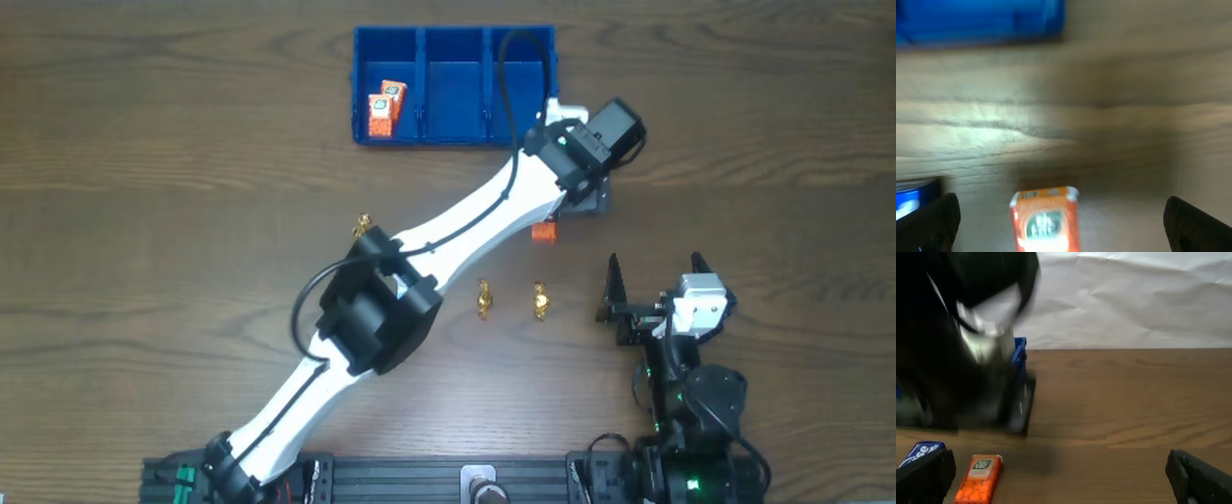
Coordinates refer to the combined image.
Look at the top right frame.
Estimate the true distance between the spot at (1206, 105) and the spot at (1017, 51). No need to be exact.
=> It comes to 13 centimetres.
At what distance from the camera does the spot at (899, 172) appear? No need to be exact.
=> It's about 14 centimetres away.
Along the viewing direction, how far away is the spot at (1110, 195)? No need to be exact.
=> 15 centimetres from the camera.
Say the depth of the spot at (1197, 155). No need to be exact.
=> 15 centimetres, roughly.
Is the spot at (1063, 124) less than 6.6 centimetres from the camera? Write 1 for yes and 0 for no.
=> 0
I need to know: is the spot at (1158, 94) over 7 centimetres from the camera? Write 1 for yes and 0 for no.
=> 1
